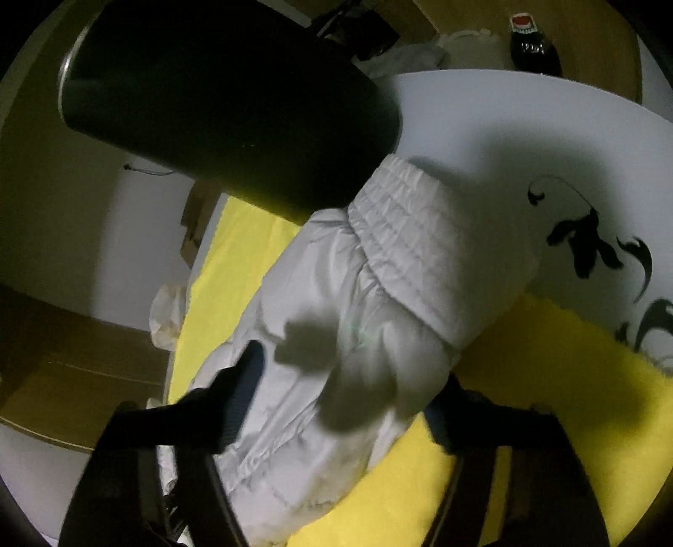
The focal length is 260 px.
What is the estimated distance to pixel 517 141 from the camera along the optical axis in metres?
0.104

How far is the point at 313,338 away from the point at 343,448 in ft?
0.187

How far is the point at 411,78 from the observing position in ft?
0.572

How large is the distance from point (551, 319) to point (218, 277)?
0.371 metres

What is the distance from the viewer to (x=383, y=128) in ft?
0.541

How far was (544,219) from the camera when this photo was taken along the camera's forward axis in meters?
0.091

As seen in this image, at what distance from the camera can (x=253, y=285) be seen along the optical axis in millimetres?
264

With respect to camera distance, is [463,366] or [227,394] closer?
[227,394]

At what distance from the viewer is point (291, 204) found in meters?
0.179

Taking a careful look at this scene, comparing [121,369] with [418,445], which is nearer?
[418,445]

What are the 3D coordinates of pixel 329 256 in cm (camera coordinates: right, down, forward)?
(-0.2, -1.2, 13.1)

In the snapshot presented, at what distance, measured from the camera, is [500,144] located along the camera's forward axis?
0.368ft

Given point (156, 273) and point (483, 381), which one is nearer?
point (483, 381)

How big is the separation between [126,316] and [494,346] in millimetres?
2024

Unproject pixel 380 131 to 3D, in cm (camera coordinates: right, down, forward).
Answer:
(3.3, -10.6, 16.4)

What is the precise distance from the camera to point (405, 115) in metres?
0.172

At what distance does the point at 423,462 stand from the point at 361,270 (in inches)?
3.96

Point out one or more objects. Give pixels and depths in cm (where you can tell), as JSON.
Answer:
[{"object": "pepsi bottle", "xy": [530, 42]}, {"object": "white table", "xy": [504, 126], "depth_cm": 11.0}, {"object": "ribbed cuff", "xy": [420, 252], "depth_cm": 9.4}]
